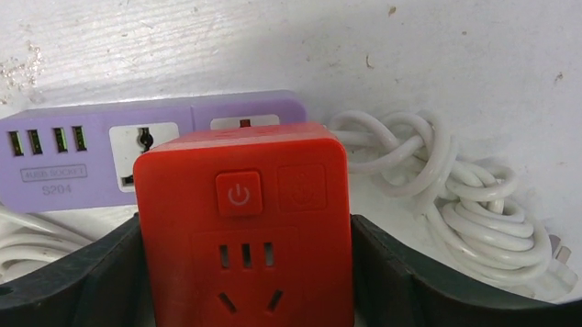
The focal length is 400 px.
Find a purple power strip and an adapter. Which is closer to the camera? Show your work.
Purple power strip: at (49, 148), depth: about 19.4 cm
Adapter: at (243, 186), depth: about 10.6 cm
Compare the depths: 10.6 < 19.4
Closer: adapter
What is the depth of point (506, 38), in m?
0.219
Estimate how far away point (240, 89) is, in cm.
22.1
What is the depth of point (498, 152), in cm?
23.8
